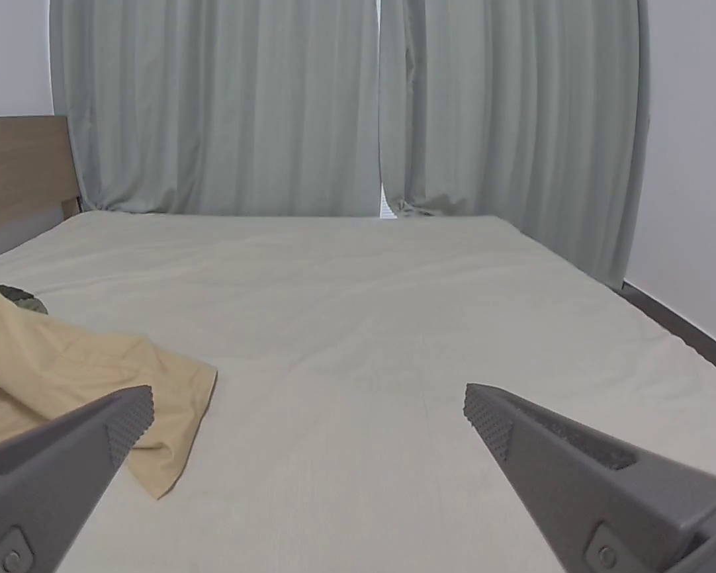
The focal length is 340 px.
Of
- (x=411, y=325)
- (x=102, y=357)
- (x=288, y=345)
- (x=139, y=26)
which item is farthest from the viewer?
(x=139, y=26)

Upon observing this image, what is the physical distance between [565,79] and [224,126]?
1498 millimetres

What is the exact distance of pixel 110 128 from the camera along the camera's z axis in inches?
46.17

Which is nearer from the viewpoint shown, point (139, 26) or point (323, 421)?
point (323, 421)

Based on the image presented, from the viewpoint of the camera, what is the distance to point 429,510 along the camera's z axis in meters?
0.351

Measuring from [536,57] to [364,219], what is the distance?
1027mm

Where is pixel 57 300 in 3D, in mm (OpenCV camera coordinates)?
(-700, 67, 635)

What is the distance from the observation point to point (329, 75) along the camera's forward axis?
118.7 centimetres

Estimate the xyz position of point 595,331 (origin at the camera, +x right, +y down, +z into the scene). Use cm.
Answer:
(50.1, 11.2, 66.8)

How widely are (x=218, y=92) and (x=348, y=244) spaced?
82.6 centimetres

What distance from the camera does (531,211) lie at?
1497mm

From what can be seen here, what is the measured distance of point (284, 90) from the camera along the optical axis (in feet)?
3.941

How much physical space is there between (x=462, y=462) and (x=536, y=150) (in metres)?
1.430

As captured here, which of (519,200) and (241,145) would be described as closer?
(241,145)

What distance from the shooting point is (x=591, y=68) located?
3.842ft

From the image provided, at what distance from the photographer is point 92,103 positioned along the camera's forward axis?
1103 millimetres

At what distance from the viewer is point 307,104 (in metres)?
1.220

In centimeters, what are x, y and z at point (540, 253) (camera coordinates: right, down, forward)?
(61.9, -9.3, 110.5)

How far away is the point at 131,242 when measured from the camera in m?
1.011

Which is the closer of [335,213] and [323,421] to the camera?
[323,421]

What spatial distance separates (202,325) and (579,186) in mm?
1625

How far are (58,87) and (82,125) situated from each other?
22.2 cm

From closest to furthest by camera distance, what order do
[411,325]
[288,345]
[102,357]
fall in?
[102,357], [288,345], [411,325]
